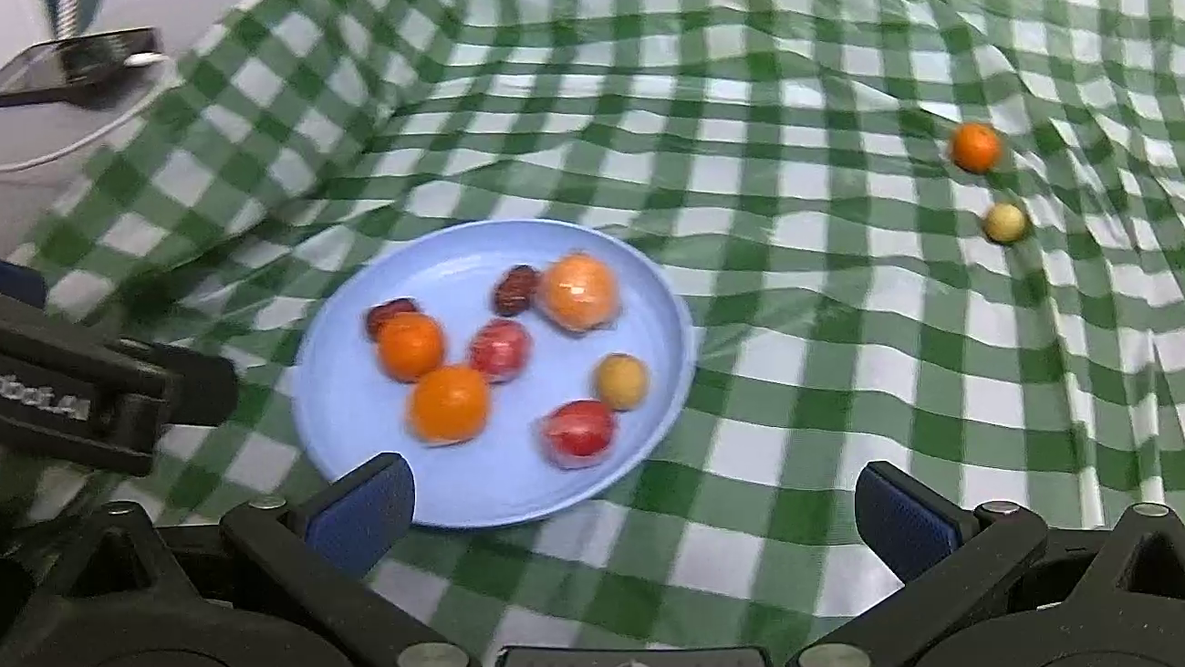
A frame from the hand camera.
the plastic-wrapped red fruit near (502, 344) camera distance: 32.7cm
estimated width of the small yellow fruit near (618, 381): 2.5cm
the orange fruit near (446, 406)–the blue plate near (492, 480) distance: 3.9cm
spatial distance the small yellow fruit near (618, 381) to the plastic-wrapped red fruit near (502, 344): 6.1cm
